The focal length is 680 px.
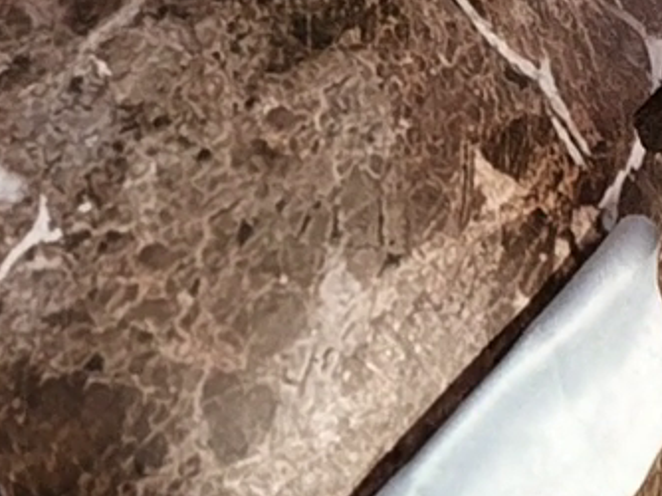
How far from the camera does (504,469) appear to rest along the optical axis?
153mm

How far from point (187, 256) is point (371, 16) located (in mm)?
75

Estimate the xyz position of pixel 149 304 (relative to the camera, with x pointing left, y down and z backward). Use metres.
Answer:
(0.034, 0.010, -0.123)

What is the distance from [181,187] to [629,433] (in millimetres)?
139

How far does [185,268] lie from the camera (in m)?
0.13

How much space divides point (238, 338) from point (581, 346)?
0.296 ft

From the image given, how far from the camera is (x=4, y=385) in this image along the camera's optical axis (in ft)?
0.35

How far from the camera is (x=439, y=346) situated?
15.1 centimetres

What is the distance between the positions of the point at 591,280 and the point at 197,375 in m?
0.10

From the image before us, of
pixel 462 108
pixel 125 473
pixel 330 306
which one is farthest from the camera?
pixel 462 108

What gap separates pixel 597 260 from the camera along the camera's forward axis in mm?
171

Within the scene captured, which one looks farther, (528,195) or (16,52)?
(528,195)

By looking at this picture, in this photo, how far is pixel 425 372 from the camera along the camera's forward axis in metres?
0.15

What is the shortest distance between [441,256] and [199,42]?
7.1cm

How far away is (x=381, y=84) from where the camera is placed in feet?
0.51

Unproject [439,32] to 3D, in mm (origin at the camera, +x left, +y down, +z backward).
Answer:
(-28, -54, -167)

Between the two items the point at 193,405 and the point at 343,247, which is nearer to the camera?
the point at 193,405

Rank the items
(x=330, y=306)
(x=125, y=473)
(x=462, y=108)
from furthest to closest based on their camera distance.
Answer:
(x=462, y=108), (x=330, y=306), (x=125, y=473)

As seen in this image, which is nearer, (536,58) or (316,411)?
(316,411)

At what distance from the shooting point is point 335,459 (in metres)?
0.14

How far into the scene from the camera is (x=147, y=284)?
123 mm

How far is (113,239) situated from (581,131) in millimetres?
134

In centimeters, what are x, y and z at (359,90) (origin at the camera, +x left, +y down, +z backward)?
(-0.7, -3.6, -15.2)
